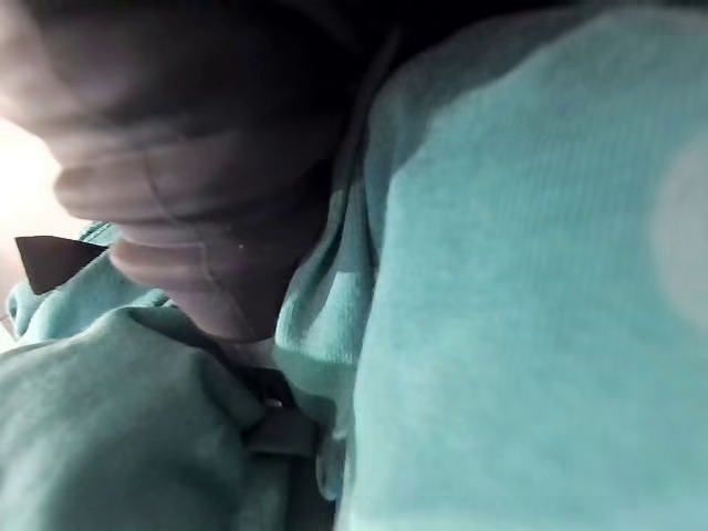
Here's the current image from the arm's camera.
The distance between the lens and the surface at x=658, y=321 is 5.3 cm.
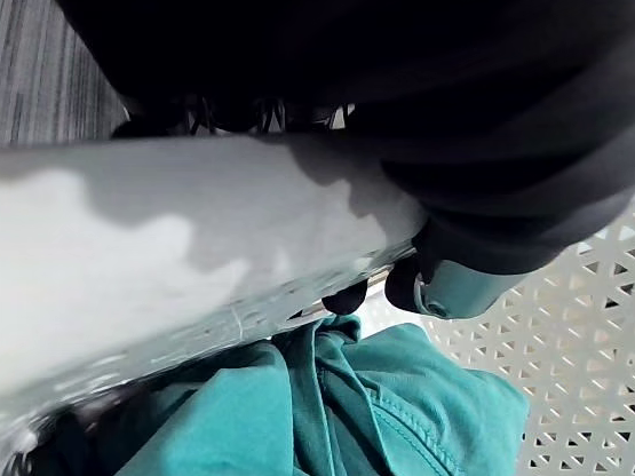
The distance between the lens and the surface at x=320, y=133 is 6.5 cm.
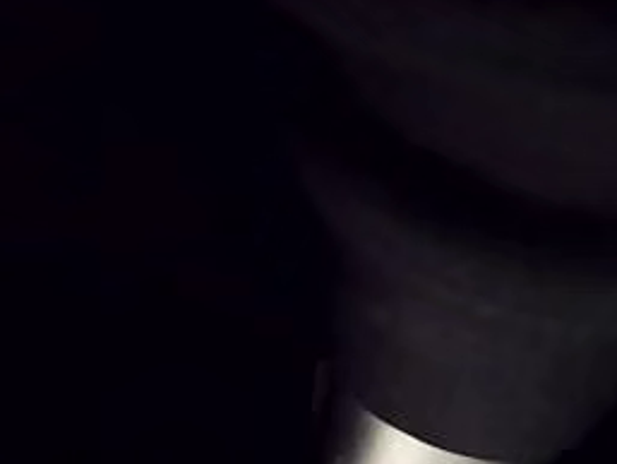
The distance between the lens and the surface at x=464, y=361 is 12.7 cm.
